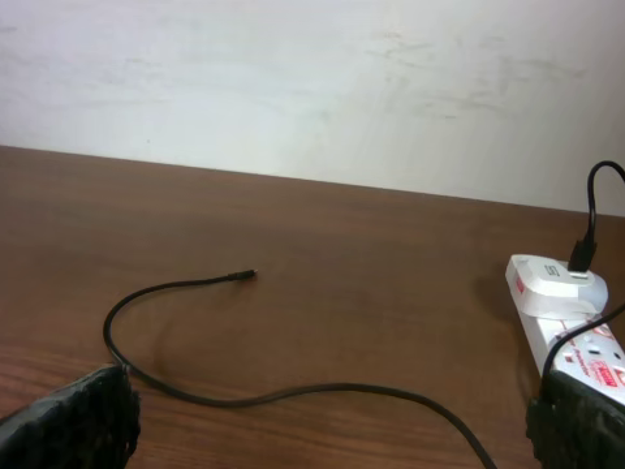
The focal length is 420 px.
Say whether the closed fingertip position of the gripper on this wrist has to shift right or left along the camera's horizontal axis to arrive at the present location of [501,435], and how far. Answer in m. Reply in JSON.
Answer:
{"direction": "right", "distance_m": 0.120}

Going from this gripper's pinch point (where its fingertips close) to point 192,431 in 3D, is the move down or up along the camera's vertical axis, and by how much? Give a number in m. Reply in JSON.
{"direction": "down", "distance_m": 0.090}

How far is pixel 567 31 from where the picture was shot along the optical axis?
0.475m

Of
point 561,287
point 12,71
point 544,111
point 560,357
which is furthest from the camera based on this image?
point 12,71

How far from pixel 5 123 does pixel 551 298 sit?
77.6cm

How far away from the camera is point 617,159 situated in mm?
534

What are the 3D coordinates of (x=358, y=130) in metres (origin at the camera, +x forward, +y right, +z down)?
(0.579, 0.065, -0.142)

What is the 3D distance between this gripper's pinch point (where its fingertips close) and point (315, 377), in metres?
0.227

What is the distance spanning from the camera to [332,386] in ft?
0.994

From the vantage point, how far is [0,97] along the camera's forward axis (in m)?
0.648

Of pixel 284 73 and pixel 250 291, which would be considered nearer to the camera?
pixel 250 291

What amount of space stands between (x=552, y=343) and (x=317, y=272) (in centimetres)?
21.6

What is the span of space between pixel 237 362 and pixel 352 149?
365mm

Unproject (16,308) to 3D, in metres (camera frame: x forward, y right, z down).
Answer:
(0.368, -0.248, 0.062)

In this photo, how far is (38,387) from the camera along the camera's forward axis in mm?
297

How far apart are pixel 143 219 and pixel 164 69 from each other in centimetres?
22.1

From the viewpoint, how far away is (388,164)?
595 millimetres

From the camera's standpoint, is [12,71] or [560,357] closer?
[560,357]

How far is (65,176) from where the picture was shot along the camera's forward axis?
60.4 cm

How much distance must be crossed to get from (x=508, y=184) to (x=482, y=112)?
0.364 ft

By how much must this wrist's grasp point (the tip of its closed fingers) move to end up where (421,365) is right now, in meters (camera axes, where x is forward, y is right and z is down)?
(0.229, 0.079, 0.067)

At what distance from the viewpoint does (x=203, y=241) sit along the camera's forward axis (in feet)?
1.541

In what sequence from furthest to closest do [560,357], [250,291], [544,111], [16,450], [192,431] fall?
[544,111] > [250,291] > [560,357] > [192,431] > [16,450]

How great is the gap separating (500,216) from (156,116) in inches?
19.77

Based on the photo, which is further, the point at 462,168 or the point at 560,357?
the point at 462,168

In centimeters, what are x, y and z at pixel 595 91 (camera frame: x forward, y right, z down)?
(50.0, 35.2, -17.7)

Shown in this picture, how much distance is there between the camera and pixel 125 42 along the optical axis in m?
0.576
